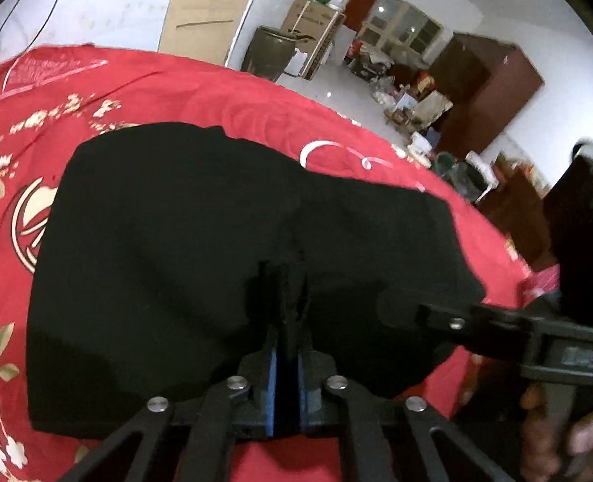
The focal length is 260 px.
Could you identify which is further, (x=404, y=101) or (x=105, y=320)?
(x=404, y=101)

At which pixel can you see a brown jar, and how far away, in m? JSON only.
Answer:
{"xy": [268, 53], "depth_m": 1.488}

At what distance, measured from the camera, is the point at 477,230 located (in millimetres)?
415

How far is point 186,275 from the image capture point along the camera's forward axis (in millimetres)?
121

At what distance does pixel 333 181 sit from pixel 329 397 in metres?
0.19

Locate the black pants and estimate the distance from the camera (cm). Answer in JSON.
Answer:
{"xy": [163, 249], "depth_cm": 12.0}

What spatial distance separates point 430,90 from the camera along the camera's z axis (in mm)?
2723

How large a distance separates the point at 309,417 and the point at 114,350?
8.9 centimetres

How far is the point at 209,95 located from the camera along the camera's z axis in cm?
26.4

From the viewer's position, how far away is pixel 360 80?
365.2 centimetres

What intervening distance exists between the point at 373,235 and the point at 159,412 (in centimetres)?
20.3

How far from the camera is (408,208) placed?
0.895 ft

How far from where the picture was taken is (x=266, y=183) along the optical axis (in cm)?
19.2

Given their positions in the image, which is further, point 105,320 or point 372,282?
point 372,282

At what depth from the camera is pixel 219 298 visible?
0.413ft

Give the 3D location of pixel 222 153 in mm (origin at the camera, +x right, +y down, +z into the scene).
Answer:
(-56, -68, 183)

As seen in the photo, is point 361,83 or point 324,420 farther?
point 361,83

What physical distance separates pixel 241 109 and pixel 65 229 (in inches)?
9.38

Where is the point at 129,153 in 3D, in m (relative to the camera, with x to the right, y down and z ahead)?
(-0.105, -0.059, 0.131)
